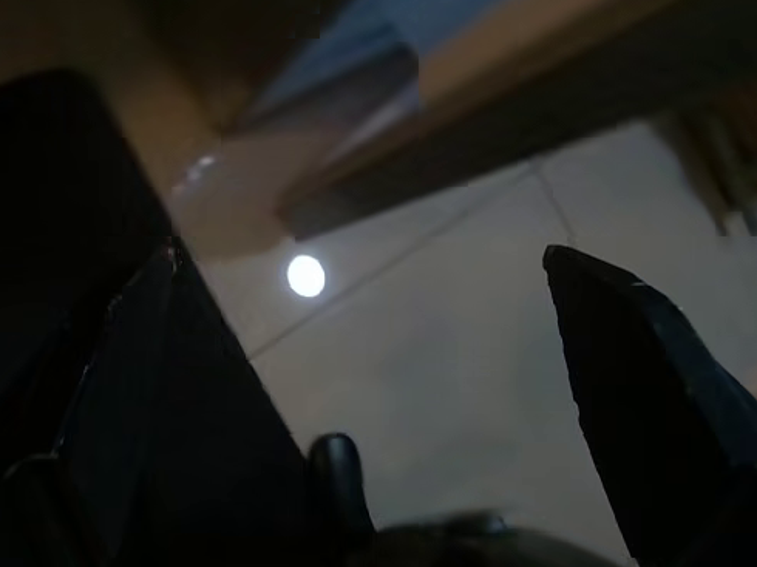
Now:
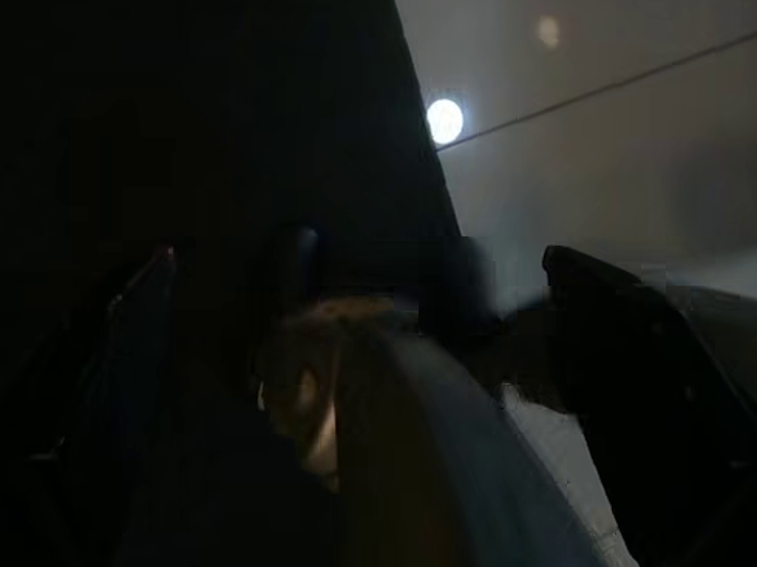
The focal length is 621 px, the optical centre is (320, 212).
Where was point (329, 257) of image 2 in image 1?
[165, 504]
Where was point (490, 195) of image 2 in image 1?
[313, 392]
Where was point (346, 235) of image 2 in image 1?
[178, 476]
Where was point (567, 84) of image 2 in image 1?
[355, 271]
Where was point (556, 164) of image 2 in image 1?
[367, 345]
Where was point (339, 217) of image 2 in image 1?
[165, 459]
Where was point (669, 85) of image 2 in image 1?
[445, 248]
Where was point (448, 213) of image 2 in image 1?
[276, 423]
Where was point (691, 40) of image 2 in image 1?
[450, 207]
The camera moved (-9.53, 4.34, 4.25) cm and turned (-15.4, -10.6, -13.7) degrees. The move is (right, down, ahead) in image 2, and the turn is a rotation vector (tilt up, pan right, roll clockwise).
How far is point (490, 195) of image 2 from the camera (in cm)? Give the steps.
In image 1: (313, 392)
Lens distortion: small
Corrected for the turn = (313, 392) rotated by (15.4, 10.6, 13.7) degrees = (405, 229)
Shift in x = 405 − 490 = -85 px
Pixels from centre = 405 − 320 = 85 px
Depth = (focal length × move right − pixels from centre × move ahead) / shift = (621 × (-9.53) − 85 × 4.25) / (-85) = (-5918.13 − 361.25) / (-85) = -6279.38 / (-85) = 73.9 cm
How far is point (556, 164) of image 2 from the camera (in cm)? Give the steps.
In image 1: (367, 345)
Lens distortion: small
Corrected for the turn = (367, 345) rotated by (15.4, 10.6, 13.7) degrees = (469, 200)
Shift in x = 469 − 556 = -87 px
Pixels from centre = 469 − 320 = 149 px
Depth = (focal length × move right − pixels from centre × move ahead) / shift = (621 × (-9.53) − 149 × 4.25) / (-87) = (-5918.13 − 633.25) / (-87) = -6551.38 / (-87) = 75.3 cm
